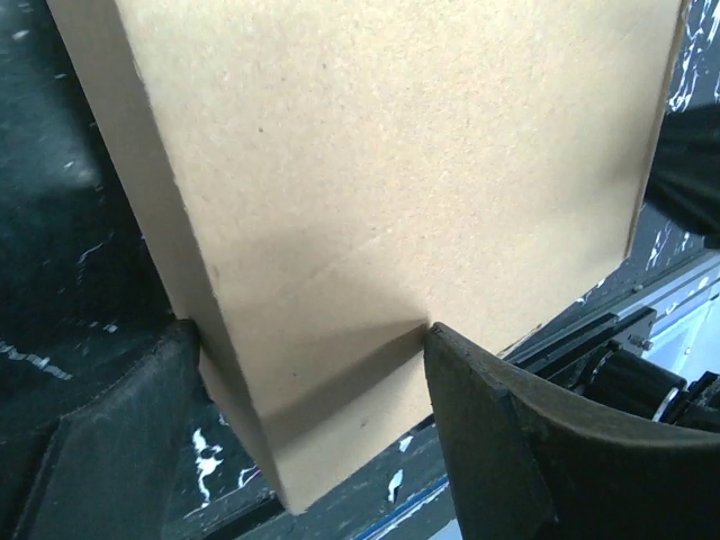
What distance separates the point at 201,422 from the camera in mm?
188

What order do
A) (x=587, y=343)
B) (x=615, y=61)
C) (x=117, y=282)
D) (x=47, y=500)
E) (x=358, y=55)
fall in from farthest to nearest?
(x=587, y=343) → (x=615, y=61) → (x=117, y=282) → (x=358, y=55) → (x=47, y=500)

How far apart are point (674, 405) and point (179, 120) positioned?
430mm

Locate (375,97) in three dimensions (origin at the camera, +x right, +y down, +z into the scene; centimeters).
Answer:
(0.3, -3.8, 10.9)

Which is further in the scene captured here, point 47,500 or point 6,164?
point 6,164

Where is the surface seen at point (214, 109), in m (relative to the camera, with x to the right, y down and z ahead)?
(-0.027, -0.030, 0.088)

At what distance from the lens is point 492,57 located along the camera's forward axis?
0.128 metres

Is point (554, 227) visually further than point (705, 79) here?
No

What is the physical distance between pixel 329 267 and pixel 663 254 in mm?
446

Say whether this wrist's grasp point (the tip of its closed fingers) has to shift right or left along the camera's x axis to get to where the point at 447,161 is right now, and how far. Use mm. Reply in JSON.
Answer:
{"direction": "right", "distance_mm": 38}

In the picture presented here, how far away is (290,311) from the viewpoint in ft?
0.383

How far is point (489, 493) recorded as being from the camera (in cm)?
9.7

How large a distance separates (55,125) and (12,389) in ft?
0.260

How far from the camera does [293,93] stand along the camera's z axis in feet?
0.317

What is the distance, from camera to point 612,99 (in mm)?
173

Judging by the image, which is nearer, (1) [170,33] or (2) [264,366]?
(1) [170,33]

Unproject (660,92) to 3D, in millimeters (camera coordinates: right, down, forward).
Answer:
(113, -67, 193)

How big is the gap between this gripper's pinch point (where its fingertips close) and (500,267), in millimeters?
68

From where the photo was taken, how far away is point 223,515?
221 millimetres

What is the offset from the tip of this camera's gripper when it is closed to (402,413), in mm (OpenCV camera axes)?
(29, 29, 15)

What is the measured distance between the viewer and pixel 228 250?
10.1 cm

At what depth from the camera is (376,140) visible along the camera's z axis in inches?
4.50

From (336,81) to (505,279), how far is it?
10.0 cm

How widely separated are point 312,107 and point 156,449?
0.085m

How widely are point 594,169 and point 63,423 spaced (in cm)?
18.4

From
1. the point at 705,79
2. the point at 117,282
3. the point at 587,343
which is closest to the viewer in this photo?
the point at 117,282

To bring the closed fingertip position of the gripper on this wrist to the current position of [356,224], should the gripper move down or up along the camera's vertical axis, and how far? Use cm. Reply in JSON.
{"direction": "up", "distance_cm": 3.0}
